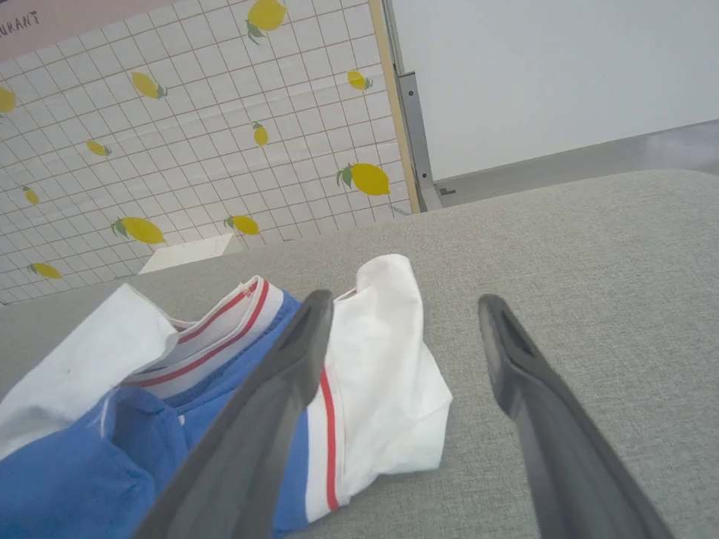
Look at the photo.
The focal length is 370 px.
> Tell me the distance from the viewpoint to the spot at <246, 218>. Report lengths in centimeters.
94.1 cm
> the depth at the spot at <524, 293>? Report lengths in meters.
0.251 m
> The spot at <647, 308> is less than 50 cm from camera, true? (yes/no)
yes
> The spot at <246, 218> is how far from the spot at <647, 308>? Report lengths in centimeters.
87.1 cm
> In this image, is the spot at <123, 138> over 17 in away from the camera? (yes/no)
yes
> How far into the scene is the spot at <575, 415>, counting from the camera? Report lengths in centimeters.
6.7 cm
